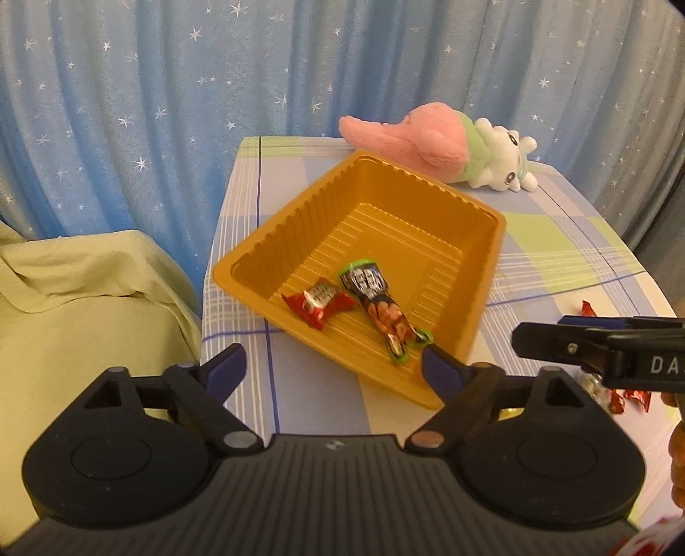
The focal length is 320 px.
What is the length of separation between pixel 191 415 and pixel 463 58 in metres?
0.694

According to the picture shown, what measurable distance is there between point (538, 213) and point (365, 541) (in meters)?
0.619

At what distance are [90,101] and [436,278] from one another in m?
0.769

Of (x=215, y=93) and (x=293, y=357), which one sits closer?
(x=293, y=357)

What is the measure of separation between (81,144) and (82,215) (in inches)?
8.27

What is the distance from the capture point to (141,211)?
684 mm

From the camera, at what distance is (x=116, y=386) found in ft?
0.248

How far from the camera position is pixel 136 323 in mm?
642

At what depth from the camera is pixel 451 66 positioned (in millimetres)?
511

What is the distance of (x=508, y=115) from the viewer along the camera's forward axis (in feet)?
2.204

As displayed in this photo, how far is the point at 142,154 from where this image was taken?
0.581 meters

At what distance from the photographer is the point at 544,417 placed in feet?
0.193

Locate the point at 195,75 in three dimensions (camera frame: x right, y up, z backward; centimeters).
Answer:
(-27.6, 38.9, -50.3)

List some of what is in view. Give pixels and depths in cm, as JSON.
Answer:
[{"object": "curtain", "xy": [171, 107], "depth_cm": 54.3}, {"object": "table", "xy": [556, 239], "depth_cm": 45.7}, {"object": "tray", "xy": [240, 273], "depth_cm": 27.0}]

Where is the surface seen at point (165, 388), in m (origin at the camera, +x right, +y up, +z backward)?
(-0.051, -0.035, -0.081)

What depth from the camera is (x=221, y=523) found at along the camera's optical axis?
0.119ft

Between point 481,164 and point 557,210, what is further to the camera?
point 557,210

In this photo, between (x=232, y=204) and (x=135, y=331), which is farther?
(x=135, y=331)
